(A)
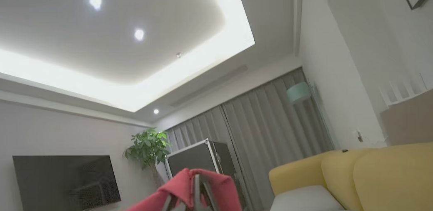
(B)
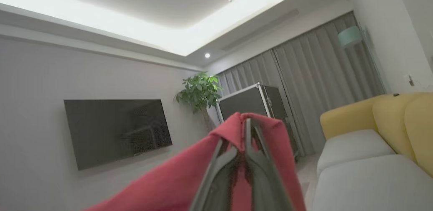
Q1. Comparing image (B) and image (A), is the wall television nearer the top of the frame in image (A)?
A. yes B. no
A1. B.

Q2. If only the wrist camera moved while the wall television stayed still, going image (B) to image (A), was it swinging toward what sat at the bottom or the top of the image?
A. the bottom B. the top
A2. B.

